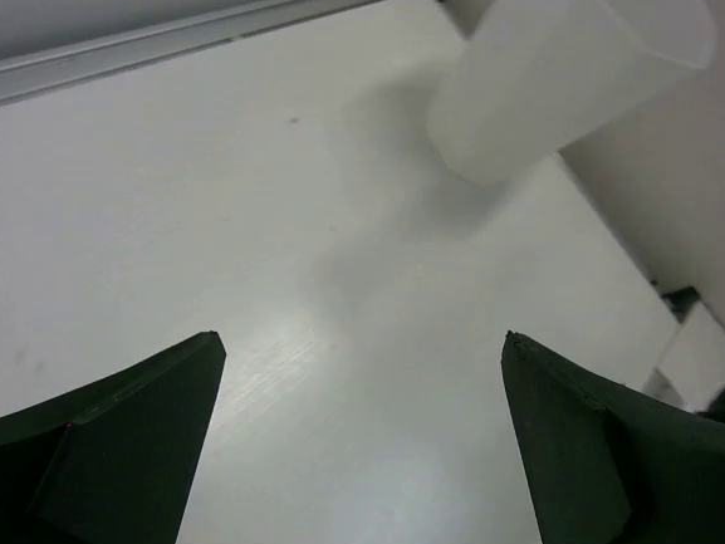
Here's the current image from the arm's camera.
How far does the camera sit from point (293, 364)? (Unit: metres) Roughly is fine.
Approximately 0.49 m
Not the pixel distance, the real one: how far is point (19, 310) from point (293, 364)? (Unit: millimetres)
Approximately 237 mm
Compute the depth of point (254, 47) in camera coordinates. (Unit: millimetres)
Approximately 622 mm
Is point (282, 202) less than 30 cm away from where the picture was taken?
No
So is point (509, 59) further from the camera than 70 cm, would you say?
No
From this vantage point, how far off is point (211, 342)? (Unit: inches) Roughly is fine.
Approximately 6 in
